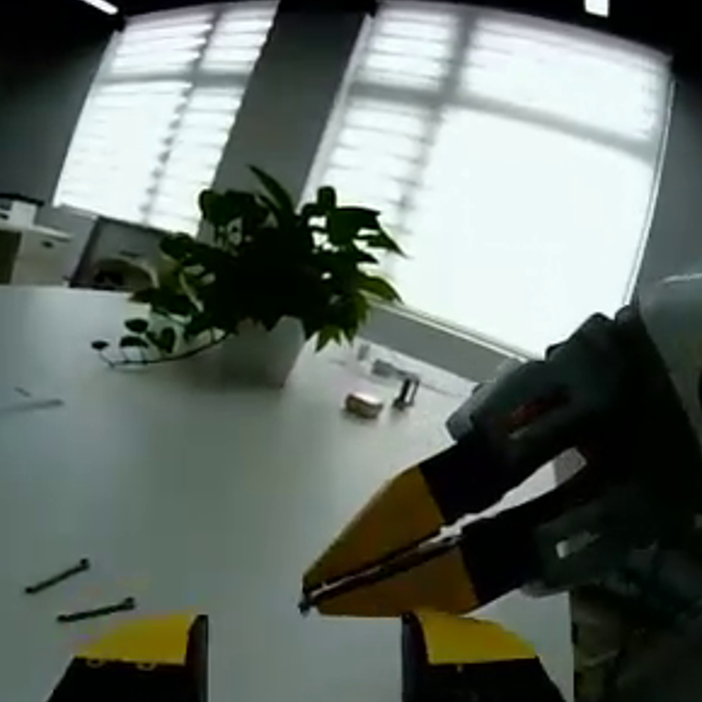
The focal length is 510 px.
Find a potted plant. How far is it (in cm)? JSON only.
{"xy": [277, 274], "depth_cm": 83.1}
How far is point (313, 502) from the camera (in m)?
0.506
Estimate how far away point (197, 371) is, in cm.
83.9
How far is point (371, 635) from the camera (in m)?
0.325
